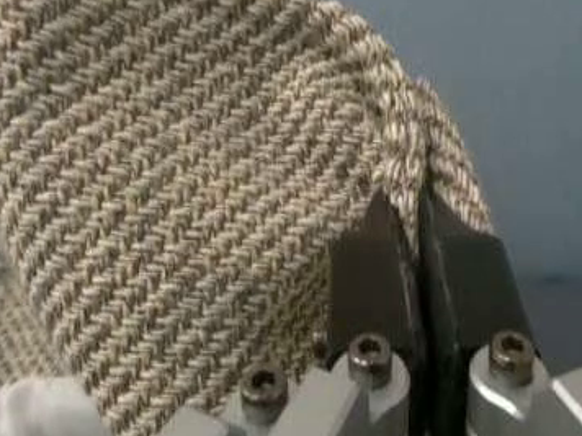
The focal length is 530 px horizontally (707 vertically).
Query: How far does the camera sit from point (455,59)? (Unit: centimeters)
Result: It's 47.0 cm away.
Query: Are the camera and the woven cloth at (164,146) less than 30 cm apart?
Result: yep
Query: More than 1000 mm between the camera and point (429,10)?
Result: nope
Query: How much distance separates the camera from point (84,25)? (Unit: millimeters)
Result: The camera is 168 mm from point (84,25).
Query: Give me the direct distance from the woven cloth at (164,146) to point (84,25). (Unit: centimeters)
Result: ~3.6 cm
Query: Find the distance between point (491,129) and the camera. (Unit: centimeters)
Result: Roughly 48.1 cm from the viewpoint.
